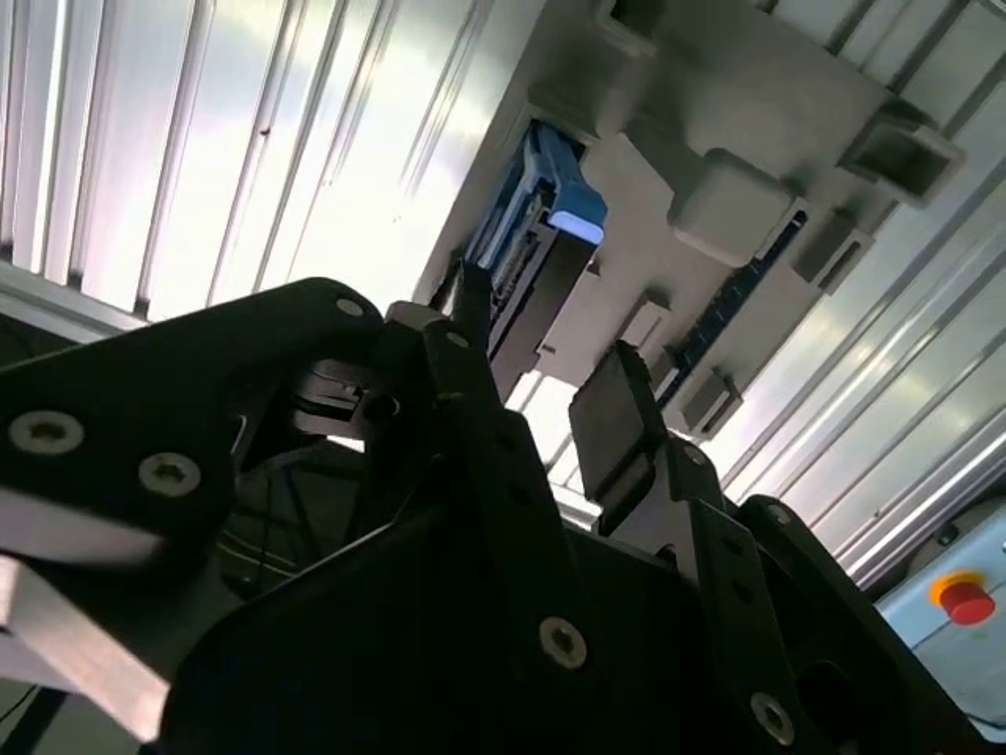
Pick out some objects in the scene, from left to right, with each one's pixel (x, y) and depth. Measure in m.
1. blue and black module: [543, 227], 0.189 m
2. red emergency stop button: [962, 596], 0.416 m

